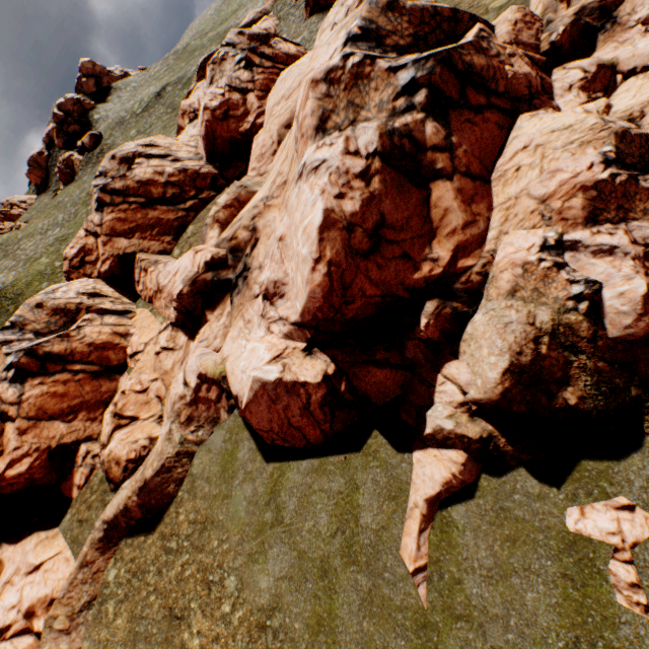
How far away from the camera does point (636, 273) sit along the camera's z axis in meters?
7.59

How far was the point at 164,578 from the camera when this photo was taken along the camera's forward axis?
13516mm

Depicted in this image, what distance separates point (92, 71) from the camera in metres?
67.6

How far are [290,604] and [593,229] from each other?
1417cm

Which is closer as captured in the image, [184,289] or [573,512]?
[573,512]

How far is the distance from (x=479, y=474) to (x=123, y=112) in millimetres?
80022

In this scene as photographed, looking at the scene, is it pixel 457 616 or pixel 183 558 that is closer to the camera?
pixel 457 616

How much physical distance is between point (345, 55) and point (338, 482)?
15.9m

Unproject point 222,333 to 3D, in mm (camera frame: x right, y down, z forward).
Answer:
(-5580, 472, 17766)

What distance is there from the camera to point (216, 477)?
14391 millimetres

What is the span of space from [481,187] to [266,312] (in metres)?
9.78

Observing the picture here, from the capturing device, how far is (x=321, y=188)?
10.9m

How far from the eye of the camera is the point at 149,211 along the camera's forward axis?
93.1 feet

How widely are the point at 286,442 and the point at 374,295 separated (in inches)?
270

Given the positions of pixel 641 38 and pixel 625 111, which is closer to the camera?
pixel 625 111

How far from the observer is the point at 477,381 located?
929 cm

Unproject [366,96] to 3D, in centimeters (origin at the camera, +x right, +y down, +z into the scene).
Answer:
(156, -845, 1204)

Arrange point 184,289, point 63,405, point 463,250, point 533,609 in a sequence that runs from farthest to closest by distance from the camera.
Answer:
point 63,405 → point 184,289 → point 463,250 → point 533,609

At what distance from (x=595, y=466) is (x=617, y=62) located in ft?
47.4

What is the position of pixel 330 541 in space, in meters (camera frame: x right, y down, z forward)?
(0.18, 7.08, 10.61)

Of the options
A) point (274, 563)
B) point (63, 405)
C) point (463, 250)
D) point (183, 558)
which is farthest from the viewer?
point (63, 405)

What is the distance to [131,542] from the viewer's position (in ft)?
50.6

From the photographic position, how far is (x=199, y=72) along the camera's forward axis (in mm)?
46000
